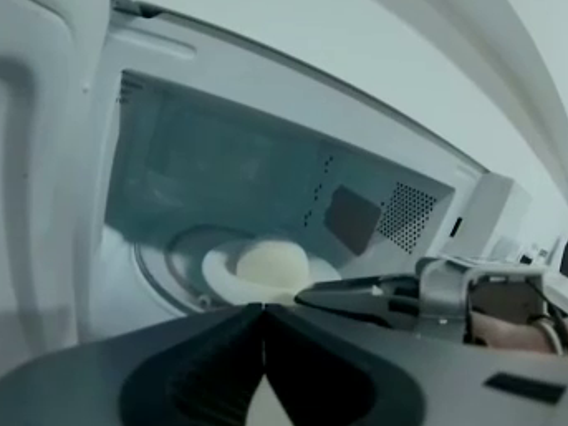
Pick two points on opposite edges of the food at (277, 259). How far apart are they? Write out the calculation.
Physical span: about 5.2 cm
Endpoints: (267, 287), (285, 240)
Span in pixels = sqrt((285 - 267)^2 + (287 - 240)^2) = 50 px
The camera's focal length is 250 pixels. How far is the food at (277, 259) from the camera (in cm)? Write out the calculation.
Distance = focal length * physical span / span in pixels = 250 * 5.2 / 50 = 26.0 cm
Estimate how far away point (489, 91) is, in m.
0.65
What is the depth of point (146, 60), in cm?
10.8
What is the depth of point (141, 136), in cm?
31.8
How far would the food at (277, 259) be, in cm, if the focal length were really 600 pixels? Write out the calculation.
Distance = focal length * physical span / span in pixels = 600 * 5.2 / 50 = 62.4 cm
